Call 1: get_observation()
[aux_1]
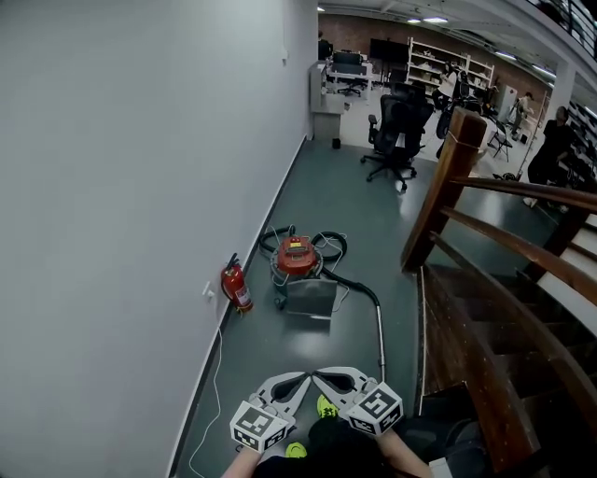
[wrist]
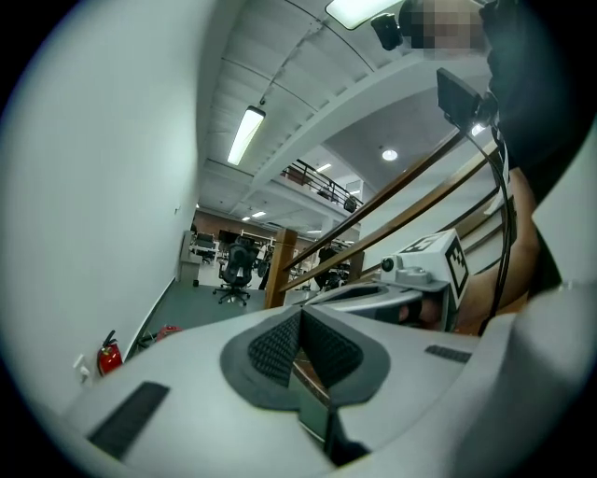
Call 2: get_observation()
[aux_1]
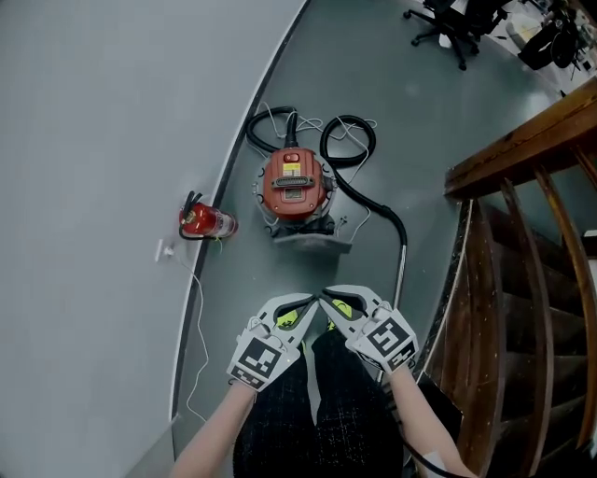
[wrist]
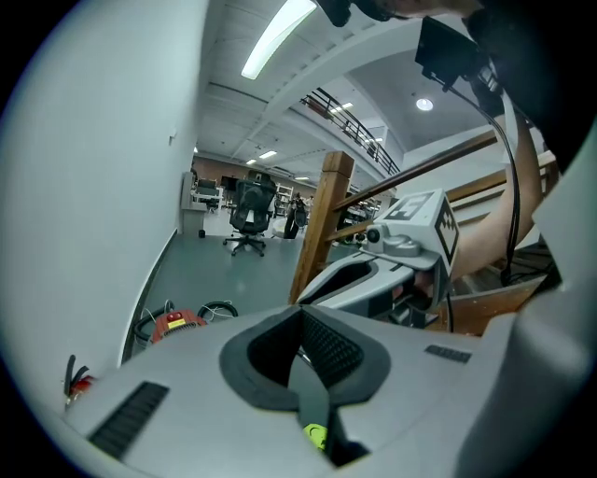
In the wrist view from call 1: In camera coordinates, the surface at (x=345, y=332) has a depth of 0.2 feet.
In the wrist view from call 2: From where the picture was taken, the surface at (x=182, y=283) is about 3.4 feet away.
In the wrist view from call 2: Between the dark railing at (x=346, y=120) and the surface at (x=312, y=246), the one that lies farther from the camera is the dark railing at (x=346, y=120).
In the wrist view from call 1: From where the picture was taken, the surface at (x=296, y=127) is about 5.0 feet away.
